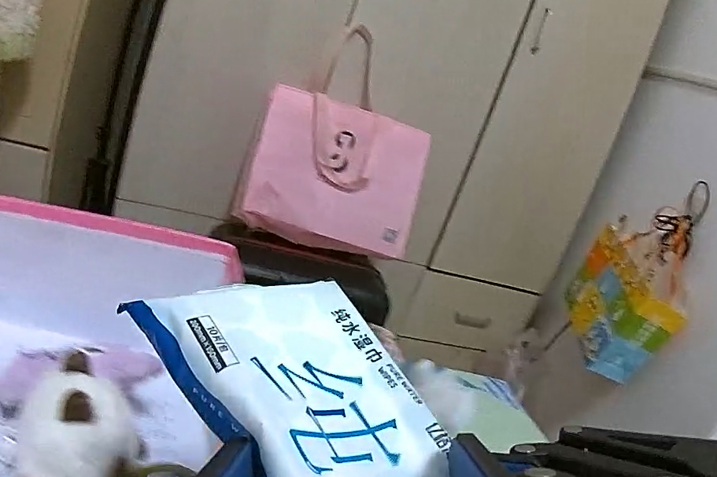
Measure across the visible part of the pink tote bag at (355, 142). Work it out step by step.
Real size ≈ 31.5 cm
Edges: (266, 111), (424, 167)
Apparent size = √((424 − 266)² + (167 − 111)²) = 168 px
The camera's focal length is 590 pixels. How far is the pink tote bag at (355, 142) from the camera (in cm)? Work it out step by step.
Depth = focal length × real size ÷ apparent size = 590 × 31.5 ÷ 168 = 110.6 cm
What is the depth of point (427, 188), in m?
1.237
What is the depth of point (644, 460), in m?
0.179
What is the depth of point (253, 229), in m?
1.081
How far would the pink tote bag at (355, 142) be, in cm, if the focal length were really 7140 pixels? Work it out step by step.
Depth = focal length × real size ÷ apparent size = 7140 × 31.5 ÷ 168 = 1338.8 cm
